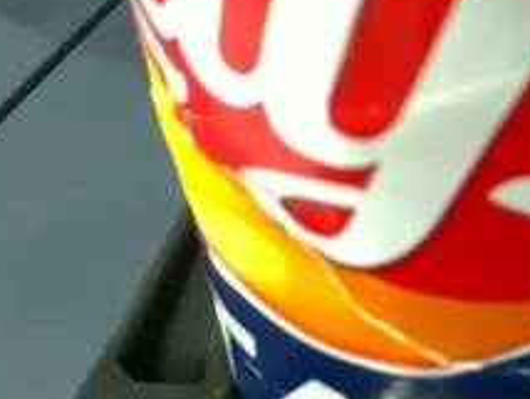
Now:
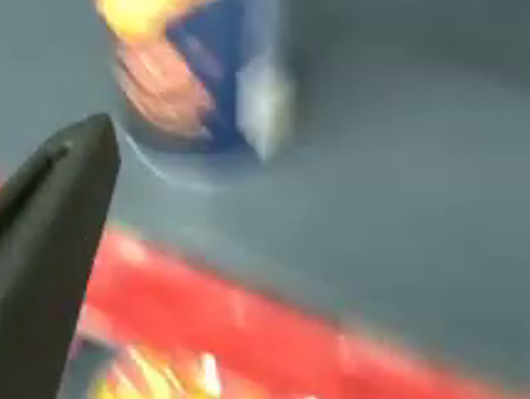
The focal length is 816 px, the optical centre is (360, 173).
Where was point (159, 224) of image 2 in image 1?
out of view
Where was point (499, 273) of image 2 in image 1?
out of view
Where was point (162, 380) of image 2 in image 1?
out of view
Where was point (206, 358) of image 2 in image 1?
out of view
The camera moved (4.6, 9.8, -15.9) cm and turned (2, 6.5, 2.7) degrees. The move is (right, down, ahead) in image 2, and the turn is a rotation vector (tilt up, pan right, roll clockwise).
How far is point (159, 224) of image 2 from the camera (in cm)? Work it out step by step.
In image 1: out of view, so can't triangulate
Estimated depth ≈ 29.7 cm
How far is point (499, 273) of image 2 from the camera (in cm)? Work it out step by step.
In image 1: out of view, so can't triangulate
Estimated depth ≈ 30.6 cm
